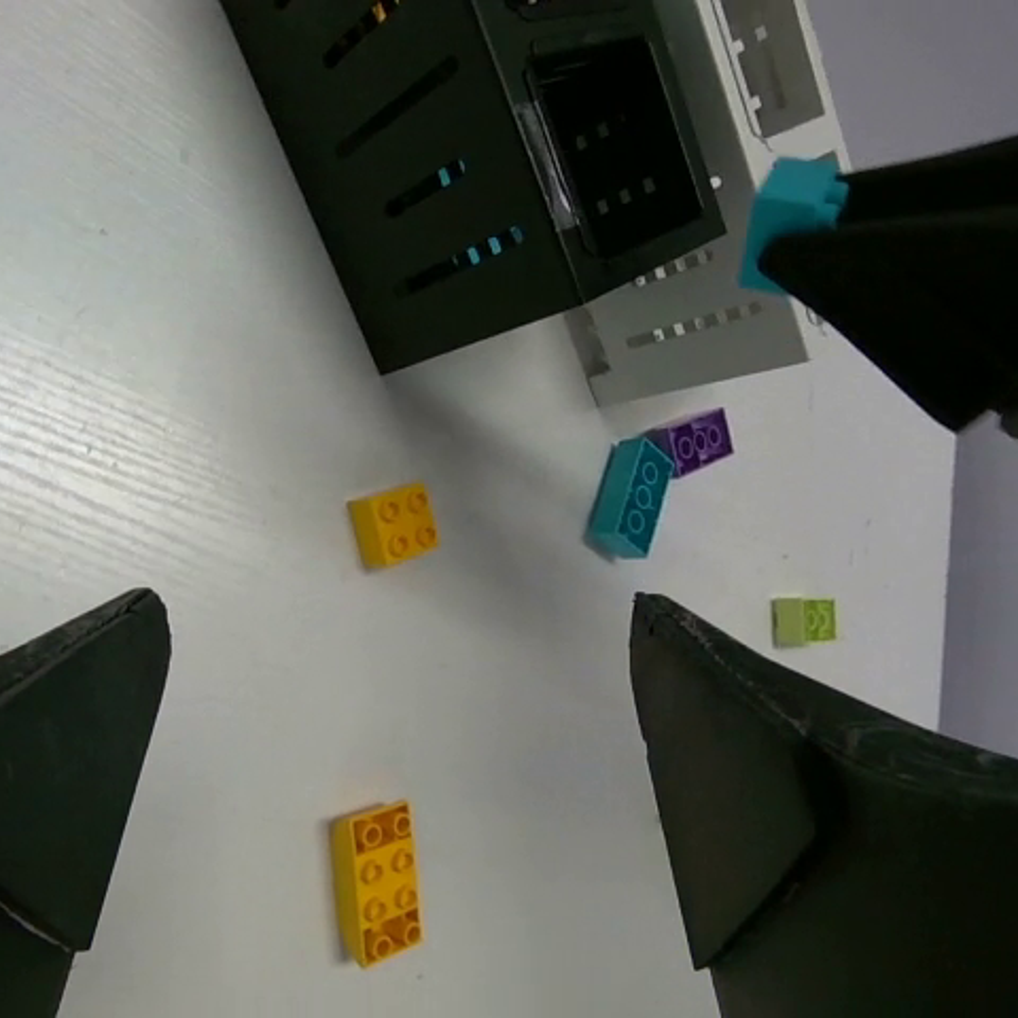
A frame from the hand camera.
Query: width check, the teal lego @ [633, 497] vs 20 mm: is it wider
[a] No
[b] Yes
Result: b
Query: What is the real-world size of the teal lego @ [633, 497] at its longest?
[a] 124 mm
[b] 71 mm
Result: b
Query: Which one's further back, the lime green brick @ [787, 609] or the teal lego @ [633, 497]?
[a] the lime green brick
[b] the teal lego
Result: a
